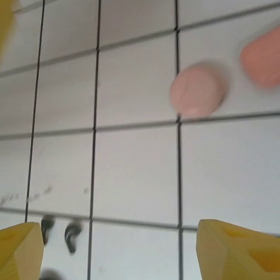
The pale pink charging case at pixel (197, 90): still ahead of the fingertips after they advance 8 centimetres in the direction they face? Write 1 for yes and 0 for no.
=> 1
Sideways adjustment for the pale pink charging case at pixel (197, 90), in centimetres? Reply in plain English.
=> Centering the tool tip on the pale pink charging case at pixel (197, 90) calls for a sideways translation of 7.4 centimetres right.
